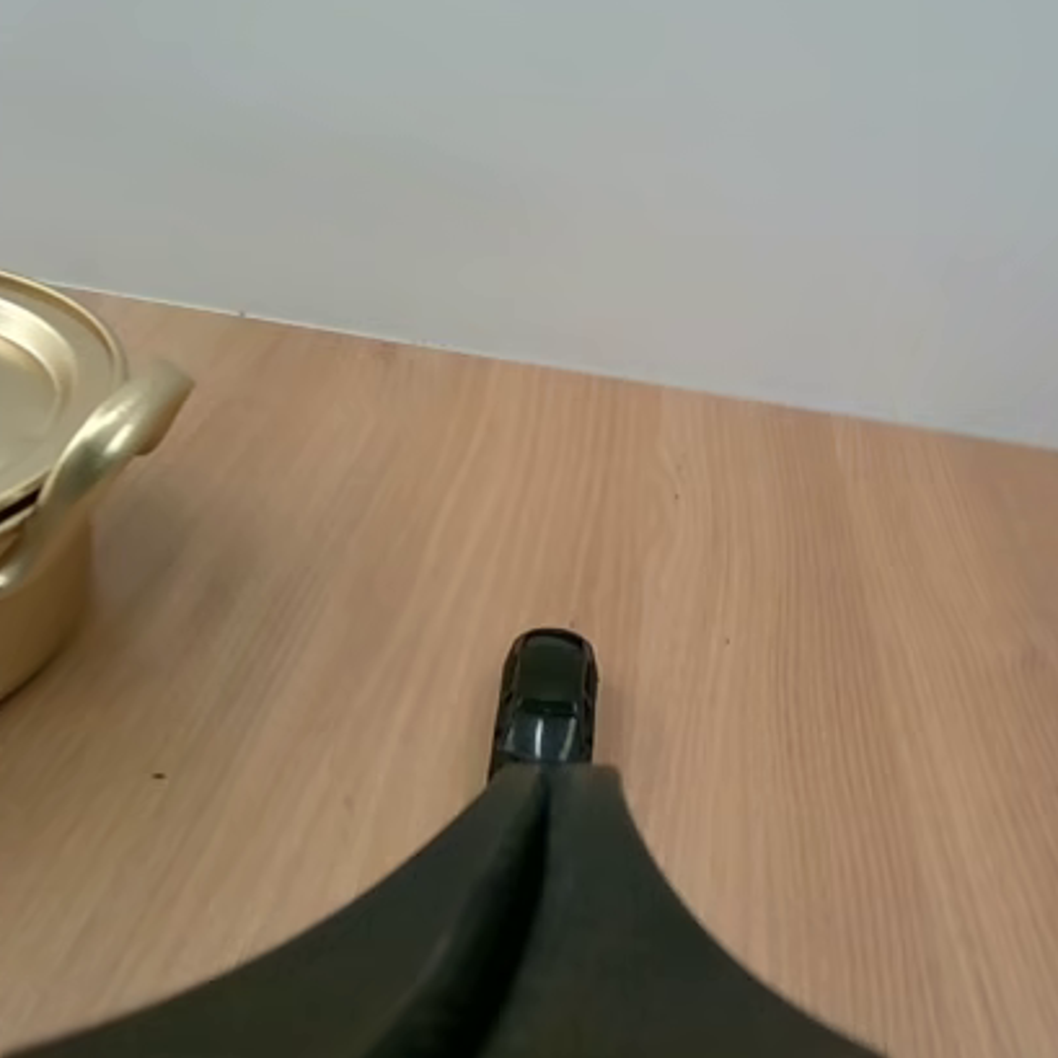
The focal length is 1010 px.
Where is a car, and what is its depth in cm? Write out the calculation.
Pixel: (547, 694)
Endpoints: (500, 701), (595, 708)
Size in the image = √((595 - 500)² + (708 - 701)²) = 95 px
Real size ≈ 2.6 cm
Depth = focal length × real size / size in the image = 1010 × 2.6 / 95 = 27.6 cm
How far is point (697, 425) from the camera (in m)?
0.459
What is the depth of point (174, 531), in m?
0.337
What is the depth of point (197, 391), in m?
0.412
